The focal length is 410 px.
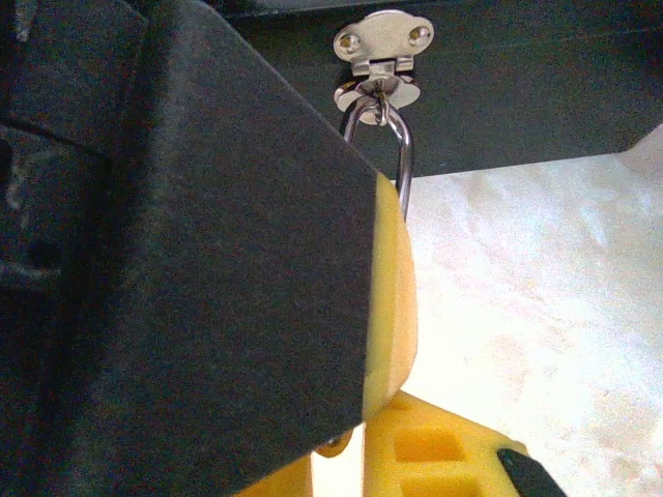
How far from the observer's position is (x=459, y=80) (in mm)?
114

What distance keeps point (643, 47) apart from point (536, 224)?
0.216 feet

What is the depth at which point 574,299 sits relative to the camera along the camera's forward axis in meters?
0.150

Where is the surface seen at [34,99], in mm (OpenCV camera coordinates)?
(-27, -14, 36)

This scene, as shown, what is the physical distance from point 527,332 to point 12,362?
15.0cm

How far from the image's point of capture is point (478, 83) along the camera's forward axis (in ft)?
0.384

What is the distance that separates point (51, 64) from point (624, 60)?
141mm

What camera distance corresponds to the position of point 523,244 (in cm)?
15.7

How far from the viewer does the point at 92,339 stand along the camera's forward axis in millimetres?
34

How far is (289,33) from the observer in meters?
0.094

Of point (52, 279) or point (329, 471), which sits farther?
point (329, 471)

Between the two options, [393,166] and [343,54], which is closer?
[343,54]

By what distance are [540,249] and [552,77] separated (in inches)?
2.54

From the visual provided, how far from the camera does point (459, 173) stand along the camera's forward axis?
16.7 centimetres

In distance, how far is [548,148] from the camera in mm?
157

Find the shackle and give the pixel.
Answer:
(404,155)

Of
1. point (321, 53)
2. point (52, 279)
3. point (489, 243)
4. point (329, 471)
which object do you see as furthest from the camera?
point (489, 243)

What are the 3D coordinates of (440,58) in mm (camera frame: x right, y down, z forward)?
(29, -51, 106)
